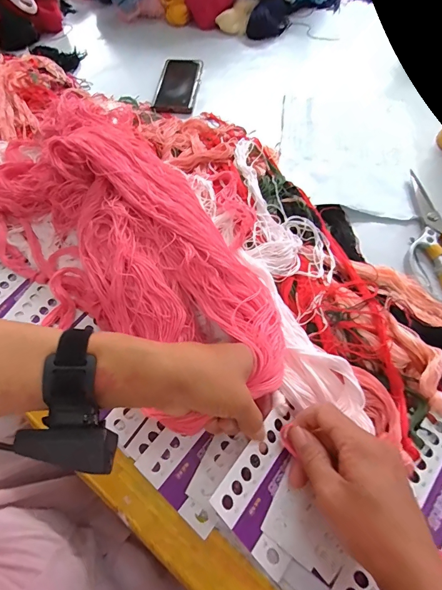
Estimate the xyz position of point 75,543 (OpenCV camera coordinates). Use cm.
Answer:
(-14.1, 23.9, 33.7)

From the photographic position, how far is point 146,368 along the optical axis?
9.83 inches

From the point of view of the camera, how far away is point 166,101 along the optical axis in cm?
61.5

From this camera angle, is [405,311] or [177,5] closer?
[405,311]

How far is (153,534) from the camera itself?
0.31 metres

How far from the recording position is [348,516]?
25.6 cm

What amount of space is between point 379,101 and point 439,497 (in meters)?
0.62

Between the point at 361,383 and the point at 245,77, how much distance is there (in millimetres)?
612

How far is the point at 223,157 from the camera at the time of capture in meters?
0.47

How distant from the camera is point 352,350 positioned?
373 millimetres

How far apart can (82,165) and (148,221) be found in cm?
11.2

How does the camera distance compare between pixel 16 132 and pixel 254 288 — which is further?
pixel 16 132

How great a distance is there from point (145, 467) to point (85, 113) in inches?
17.04

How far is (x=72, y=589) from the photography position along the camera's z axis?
0.30 meters

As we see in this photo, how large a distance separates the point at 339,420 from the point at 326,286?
0.495 feet

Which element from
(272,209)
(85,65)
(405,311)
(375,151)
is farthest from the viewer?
(85,65)

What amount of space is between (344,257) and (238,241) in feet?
0.42

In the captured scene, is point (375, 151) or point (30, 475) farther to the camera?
point (375, 151)

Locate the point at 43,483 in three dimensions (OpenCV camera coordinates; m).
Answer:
(-0.191, 0.202, 0.368)

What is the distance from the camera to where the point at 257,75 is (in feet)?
2.27

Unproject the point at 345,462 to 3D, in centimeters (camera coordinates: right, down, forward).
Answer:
(8.9, 12.2, 27.6)

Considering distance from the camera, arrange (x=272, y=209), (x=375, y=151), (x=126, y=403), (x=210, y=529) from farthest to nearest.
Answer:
(x=375, y=151)
(x=272, y=209)
(x=210, y=529)
(x=126, y=403)

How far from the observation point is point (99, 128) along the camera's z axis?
424 millimetres
